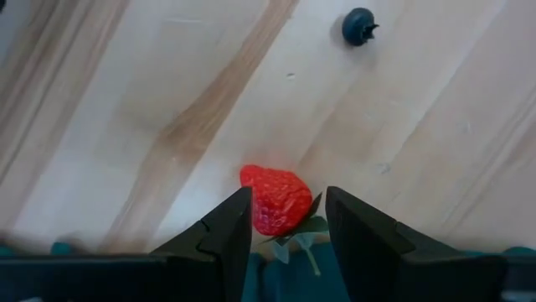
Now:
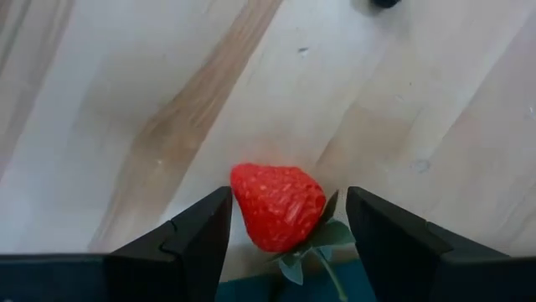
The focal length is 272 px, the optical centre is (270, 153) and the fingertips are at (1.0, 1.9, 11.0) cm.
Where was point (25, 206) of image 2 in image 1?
[61, 192]
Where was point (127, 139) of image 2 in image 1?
[148, 141]
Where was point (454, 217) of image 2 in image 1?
[408, 210]
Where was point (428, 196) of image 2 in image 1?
[388, 192]
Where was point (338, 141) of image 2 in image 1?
[317, 146]
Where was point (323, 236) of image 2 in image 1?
[308, 226]
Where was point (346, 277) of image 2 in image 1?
[319, 256]
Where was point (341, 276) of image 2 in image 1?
[316, 255]
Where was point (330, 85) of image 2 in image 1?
[311, 102]
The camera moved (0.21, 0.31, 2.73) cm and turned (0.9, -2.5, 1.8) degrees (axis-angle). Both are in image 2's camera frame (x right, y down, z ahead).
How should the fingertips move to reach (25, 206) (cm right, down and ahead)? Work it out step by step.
Match in image 1: (61, 192)
Lens distortion: small
Without the rotation = (61, 192) rotated by (-0.9, 2.5, -1.8) degrees = (80, 201)
Disparity in x = 80 − 25 = 55 px
Pixels from centre = 80 − 270 = -190 px
Depth = (focal length × move right − pixels from centre × move ahead) / disparity = (272 × 0.21 − (-190) × 2.73) / 55 = (57.12 − (-518.7)) / 55 = 575.82 / 55 = 10.5 cm
Right of the camera ≈ -9.6 cm
Down from the camera ≈ 2.1 cm
From the fingertips = (right, down, depth) − fingertips = (-9.6, 2.1, 10.5) − (1.0, 1.9, 11.0) = (-10.6, 0.2, -0.5) cm
Is that point where the fingertips would close? no
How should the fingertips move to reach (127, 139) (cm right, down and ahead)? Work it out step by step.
Match in image 1: (148, 141)
Lens distortion: small
Without the rotation = (148, 141) rotated by (-0.9, 2.5, -1.8) degrees = (162, 149)
Disparity in x = 162 − 127 = 35 px
Pixels from centre = 162 − 270 = -108 px
Depth = (focal length × move right − pixels from centre × move ahead) / disparity = (272 × 0.21 − (-108) × 2.73) / 35 = (57.12 − (-294.84)) / 35 = 351.96 / 35 = 10.1 cm
Right of the camera = (x − centre x) × depth / focal length = (127 − 270) × 10.1 / 272 = -5.3 cm
Down from the camera = (y − centre y) × depth / focal length = (139 − 153) × 10.1 / 272 = -0.5 cm
From the fingertips = (right, down, depth) − fingertips = (-5.3, -0.5, 10.1) − (1.0, 1.9, 11.0) = (-6.3, -2.4, -0.9) cm
Is that point where the fingertips would close? no
